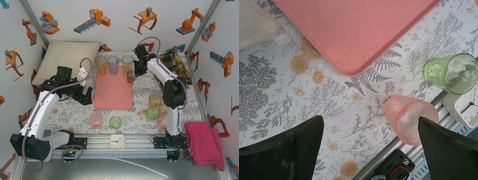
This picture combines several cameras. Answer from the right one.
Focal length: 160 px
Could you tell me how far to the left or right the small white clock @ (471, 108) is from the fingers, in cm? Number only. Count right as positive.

23.1

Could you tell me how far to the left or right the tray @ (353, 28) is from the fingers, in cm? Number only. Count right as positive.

-3.2

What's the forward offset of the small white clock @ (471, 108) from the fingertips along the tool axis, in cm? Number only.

14.0

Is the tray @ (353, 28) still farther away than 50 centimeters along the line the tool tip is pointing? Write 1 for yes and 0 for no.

0

